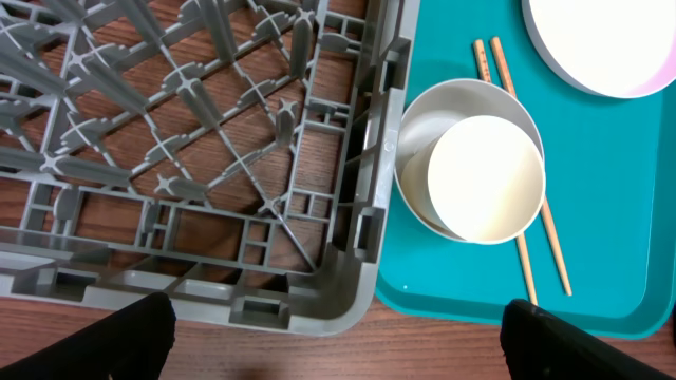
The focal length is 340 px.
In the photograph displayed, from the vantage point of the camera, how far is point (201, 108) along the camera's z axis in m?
0.196

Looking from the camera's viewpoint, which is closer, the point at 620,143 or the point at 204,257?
the point at 204,257

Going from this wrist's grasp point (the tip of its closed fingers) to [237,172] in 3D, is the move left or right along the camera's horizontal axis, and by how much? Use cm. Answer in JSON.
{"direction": "left", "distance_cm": 7.2}

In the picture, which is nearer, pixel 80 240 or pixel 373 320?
pixel 80 240

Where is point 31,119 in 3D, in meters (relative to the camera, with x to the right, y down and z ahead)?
(-0.218, -0.051, 0.241)

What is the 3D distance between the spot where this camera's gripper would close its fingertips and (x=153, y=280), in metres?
0.138

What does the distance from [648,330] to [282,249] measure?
0.335 m

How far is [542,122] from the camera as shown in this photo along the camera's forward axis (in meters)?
0.311

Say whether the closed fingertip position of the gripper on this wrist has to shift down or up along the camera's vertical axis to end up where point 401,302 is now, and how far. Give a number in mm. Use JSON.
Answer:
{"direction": "down", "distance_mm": 54}

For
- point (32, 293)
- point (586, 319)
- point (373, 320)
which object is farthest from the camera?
point (586, 319)

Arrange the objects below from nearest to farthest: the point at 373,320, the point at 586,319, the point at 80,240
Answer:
the point at 80,240 → the point at 373,320 → the point at 586,319

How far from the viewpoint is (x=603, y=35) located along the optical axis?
0.320m

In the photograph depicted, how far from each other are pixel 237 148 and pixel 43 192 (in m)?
0.131

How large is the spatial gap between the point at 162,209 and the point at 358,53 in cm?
19.0

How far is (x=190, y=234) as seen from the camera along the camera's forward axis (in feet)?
0.836

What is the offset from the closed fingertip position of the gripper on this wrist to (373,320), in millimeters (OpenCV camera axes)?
(29, 72, 185)

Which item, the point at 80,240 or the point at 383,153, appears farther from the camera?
the point at 80,240

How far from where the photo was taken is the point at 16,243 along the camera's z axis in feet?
0.649

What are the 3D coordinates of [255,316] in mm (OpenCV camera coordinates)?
(-43, 65, 177)

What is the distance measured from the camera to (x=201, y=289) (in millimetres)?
192

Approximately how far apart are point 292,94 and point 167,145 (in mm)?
100

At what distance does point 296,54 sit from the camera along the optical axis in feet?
0.722

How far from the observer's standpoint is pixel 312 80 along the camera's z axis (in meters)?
0.262

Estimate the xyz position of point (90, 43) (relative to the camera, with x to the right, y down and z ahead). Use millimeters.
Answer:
(-176, -104, 240)

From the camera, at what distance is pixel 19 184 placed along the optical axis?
237 mm

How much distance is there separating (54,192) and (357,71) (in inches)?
9.30

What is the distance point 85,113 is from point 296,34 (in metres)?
0.173
